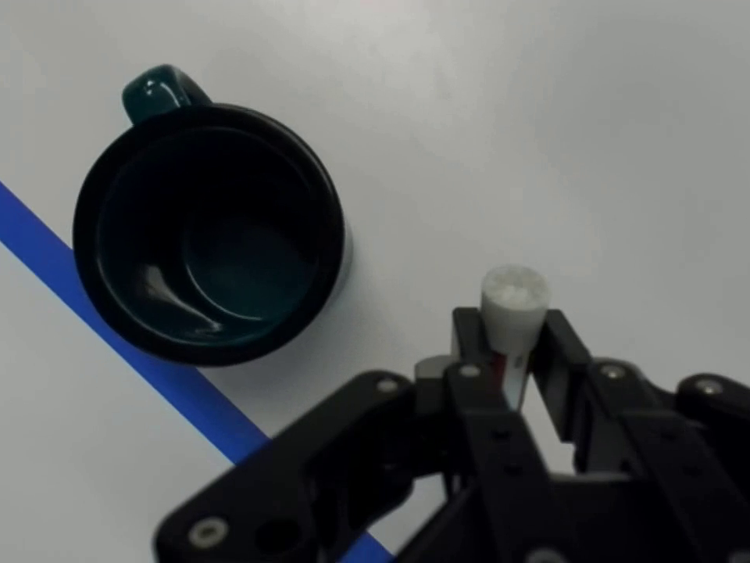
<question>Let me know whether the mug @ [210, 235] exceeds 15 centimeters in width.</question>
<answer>No</answer>
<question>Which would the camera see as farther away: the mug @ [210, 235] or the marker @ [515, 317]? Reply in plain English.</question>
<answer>For the mug @ [210, 235] versus the marker @ [515, 317], the deeper object is the mug.</answer>
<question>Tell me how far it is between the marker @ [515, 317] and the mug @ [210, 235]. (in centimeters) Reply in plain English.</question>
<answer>The estimated distance from the mug @ [210, 235] to the marker @ [515, 317] is 20 centimeters.</answer>
